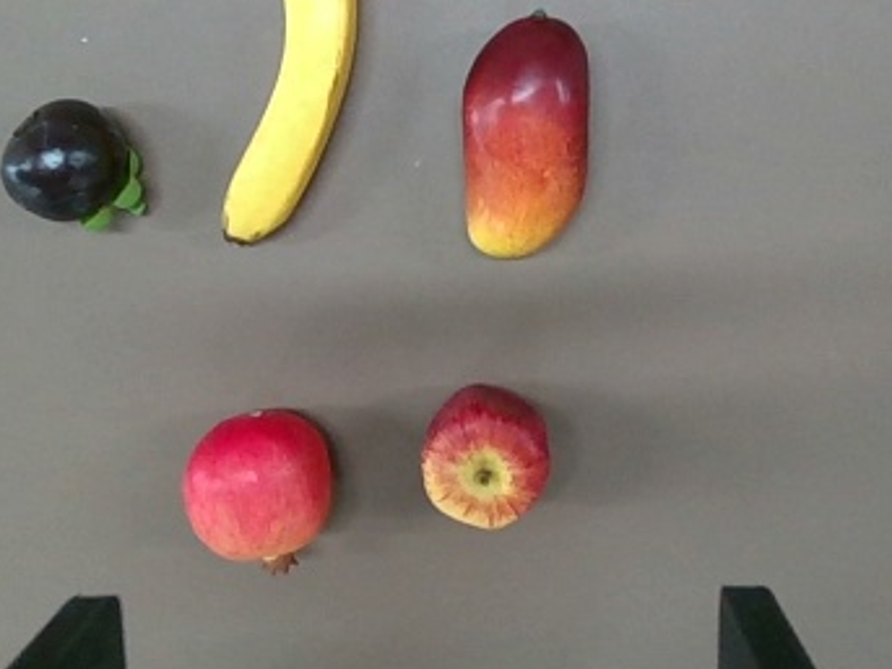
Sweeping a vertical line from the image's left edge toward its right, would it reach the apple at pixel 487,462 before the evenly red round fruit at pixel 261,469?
No
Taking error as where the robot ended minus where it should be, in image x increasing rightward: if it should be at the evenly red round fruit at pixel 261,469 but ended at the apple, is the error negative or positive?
Positive
